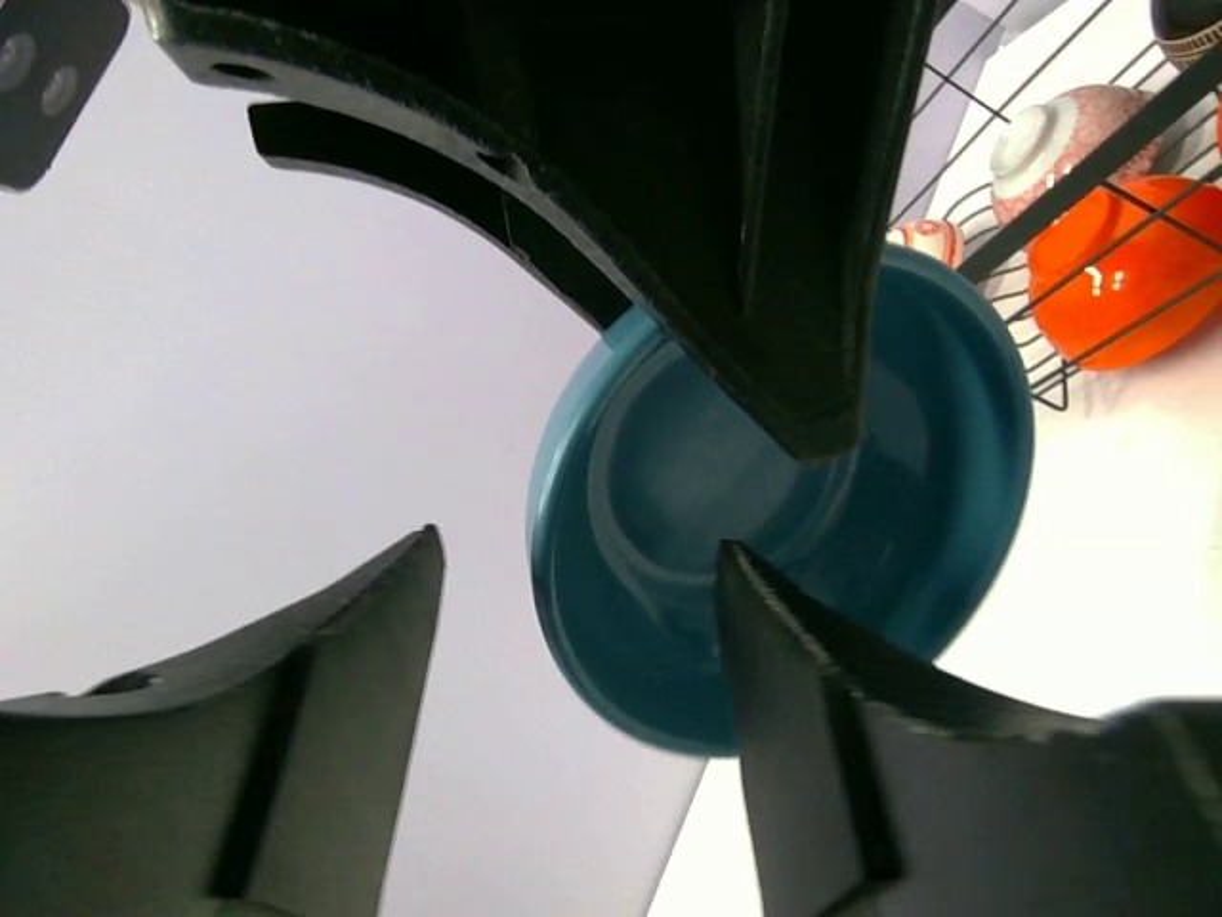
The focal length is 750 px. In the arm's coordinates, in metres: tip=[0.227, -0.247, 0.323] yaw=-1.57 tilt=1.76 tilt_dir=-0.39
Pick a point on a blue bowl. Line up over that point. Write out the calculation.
Blue bowl: at (655, 469)
Spot straight below the gripper: (578, 552)
Error right in the image ~ 0.010 m
Error up in the image ~ 0.034 m
Image right, in the arm's axes = (cos(yaw), sin(yaw)) = (cos(-1.57), sin(-1.57)) = (0.001, -1.000)
Image up, in the arm's axes = (-sin(yaw), cos(yaw)) = (1.000, 0.001)
Move = error right * image right + error up * image up = 0.010 * (0.001, -1.000) + 0.034 * (1.000, 0.001) = (0.034, -0.010) m
Goal = tip + move = (0.227, -0.247) + (0.034, -0.010) = (0.261, -0.257) m
Length of the move = sqrt(0.034**2 + (-0.010)**2) = 0.035 m
Lined up already (within 0.02 m)? 0.035 >= 0.02, so no
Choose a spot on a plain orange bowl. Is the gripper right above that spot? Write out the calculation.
Plain orange bowl: at (1110, 295)
Spot straight below the gripper: (578, 552)
Error right in the image ~ 0.115 m
Error up in the image ~ 0.268 m
Image right, in the arm's axes = (cos(yaw), sin(yaw)) = (cos(-1.57), sin(-1.57)) = (0.001, -1.000)
Image up, in the arm's axes = (-sin(yaw), cos(yaw)) = (1.000, 0.001)
Move = error right * image right + error up * image up = 0.115 * (0.001, -1.000) + 0.268 * (1.000, 0.001) = (0.268, -0.115) m
Goal = tip + move = (0.227, -0.247) + (0.268, -0.115) = (0.495, -0.362) m
Length of the move = sqrt(0.268**2 + (-0.115)**2) = 0.292 m
Lined up (within 0.02 m)? 0.292 >= 0.02, so no
